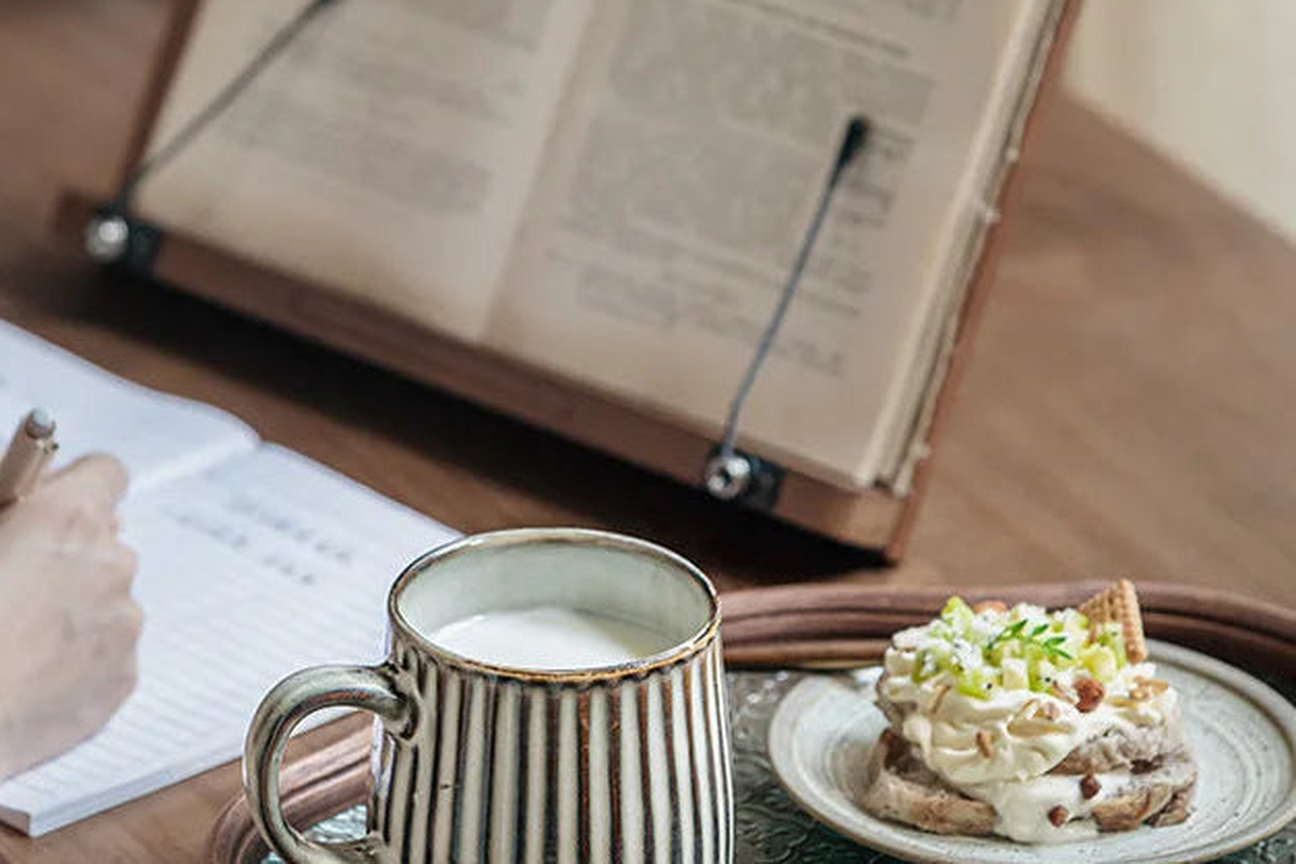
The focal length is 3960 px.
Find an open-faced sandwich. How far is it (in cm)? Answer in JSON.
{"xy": [1030, 724], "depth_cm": 99.4}
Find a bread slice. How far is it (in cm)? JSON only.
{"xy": [980, 817], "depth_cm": 100.6}
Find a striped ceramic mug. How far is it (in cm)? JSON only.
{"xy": [532, 761], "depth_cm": 94.6}
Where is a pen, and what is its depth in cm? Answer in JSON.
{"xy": [19, 464], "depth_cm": 111.2}
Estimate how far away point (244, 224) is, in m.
1.361
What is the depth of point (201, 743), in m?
1.104
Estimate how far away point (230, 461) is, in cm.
127.9
